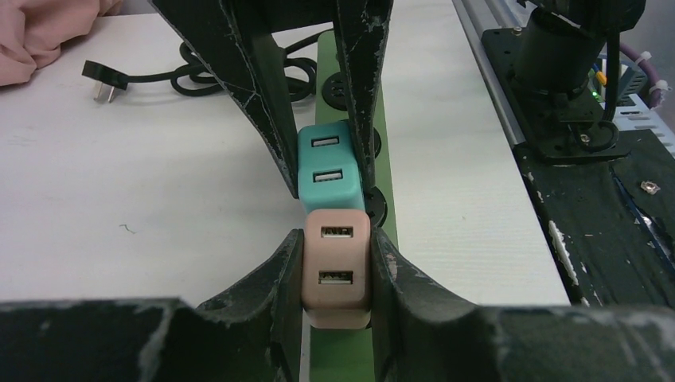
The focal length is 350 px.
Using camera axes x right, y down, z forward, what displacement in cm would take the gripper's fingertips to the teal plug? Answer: (-0.4, -2.5, -0.9)
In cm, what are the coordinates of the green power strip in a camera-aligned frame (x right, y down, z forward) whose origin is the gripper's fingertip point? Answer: (0.5, 5.1, 0.5)
